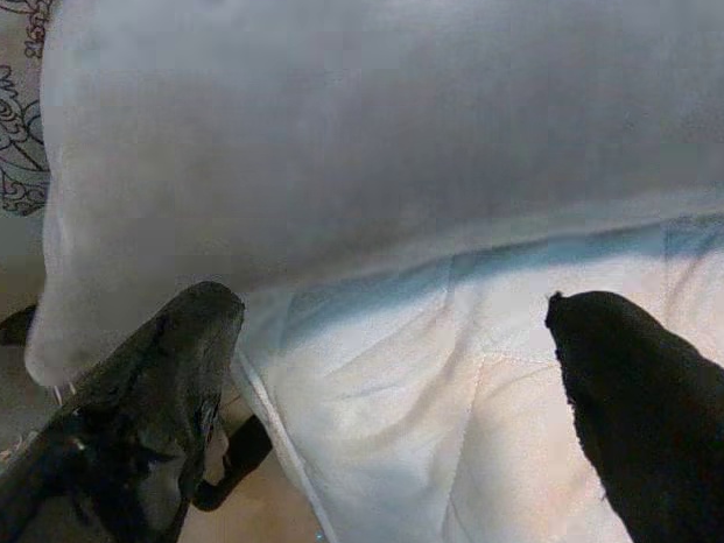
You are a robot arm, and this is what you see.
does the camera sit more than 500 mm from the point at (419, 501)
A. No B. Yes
A
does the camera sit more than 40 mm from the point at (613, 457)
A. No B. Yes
B
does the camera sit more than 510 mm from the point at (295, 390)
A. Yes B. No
B
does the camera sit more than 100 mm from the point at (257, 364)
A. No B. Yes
B
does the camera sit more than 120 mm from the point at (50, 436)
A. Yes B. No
B
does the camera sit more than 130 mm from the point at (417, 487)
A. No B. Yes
B
